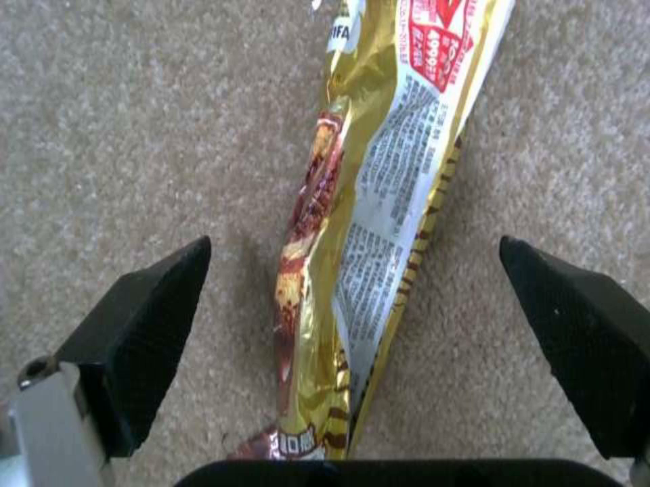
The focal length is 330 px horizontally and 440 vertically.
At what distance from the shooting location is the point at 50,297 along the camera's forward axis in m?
0.14

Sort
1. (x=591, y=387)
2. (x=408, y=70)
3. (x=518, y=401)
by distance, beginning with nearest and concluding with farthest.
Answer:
1. (x=591, y=387)
2. (x=408, y=70)
3. (x=518, y=401)

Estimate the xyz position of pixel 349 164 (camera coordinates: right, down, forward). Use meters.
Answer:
(0.008, -0.020, 0.112)

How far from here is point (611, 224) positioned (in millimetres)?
143

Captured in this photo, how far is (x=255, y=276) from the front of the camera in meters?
0.14

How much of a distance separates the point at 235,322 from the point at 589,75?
0.574 feet

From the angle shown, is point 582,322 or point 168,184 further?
point 168,184

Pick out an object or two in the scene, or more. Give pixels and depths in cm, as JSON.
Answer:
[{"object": "beige carpet", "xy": [122, 134], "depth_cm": 14.6}, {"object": "gold wrapper", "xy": [365, 224], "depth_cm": 12.1}]

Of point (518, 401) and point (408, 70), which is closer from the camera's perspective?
point (408, 70)

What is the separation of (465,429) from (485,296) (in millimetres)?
45

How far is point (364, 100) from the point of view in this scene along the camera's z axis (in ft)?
0.36

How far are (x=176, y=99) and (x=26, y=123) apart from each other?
6.7 centimetres

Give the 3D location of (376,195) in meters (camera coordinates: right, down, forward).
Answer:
(0.019, -0.013, 0.120)

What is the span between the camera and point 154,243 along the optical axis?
0.477 feet

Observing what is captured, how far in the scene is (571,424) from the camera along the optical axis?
0.14 m

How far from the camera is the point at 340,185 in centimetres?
11.1

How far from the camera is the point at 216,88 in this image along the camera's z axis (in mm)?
146

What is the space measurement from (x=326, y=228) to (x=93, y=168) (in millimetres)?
111
